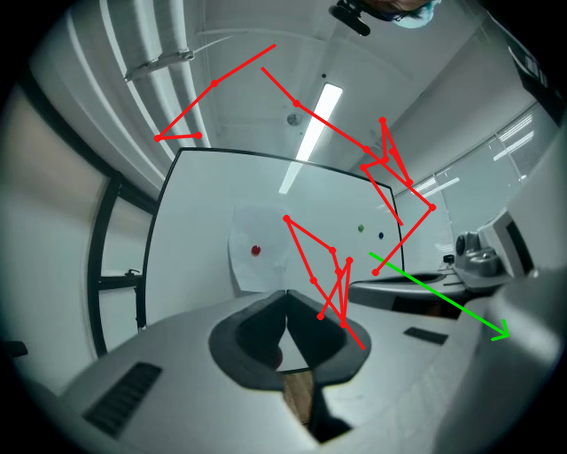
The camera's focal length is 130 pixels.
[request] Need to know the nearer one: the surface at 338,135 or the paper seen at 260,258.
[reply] The paper seen at 260,258
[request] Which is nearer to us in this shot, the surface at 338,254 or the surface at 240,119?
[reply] The surface at 338,254
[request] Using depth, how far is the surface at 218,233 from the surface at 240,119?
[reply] ~184cm
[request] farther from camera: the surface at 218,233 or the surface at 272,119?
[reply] The surface at 272,119
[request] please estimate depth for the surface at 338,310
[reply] ~7cm
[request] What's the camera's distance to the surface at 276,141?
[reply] ~187cm
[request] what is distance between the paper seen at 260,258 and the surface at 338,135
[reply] ~221cm
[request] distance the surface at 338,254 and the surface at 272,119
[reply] ~186cm
